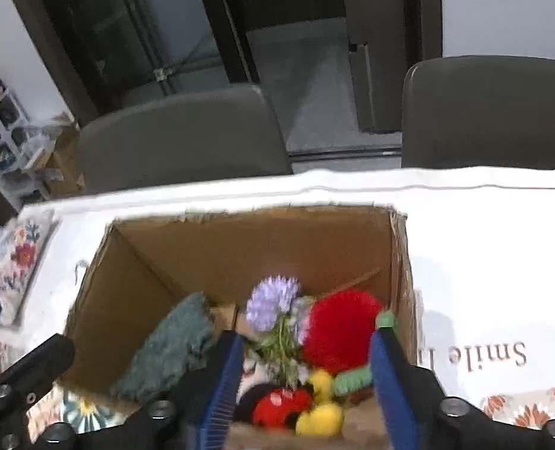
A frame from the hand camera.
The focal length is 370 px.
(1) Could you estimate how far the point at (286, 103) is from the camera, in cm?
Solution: About 212.2 centimeters.
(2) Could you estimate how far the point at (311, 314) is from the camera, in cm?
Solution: About 28.8 centimeters.
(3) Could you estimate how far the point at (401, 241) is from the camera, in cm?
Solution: About 21.2 centimeters.
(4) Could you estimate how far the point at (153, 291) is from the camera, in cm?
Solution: About 34.3 centimeters.
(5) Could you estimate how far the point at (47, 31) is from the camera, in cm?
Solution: About 118.7 centimeters.
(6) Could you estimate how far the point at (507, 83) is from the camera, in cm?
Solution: About 41.9 centimeters.
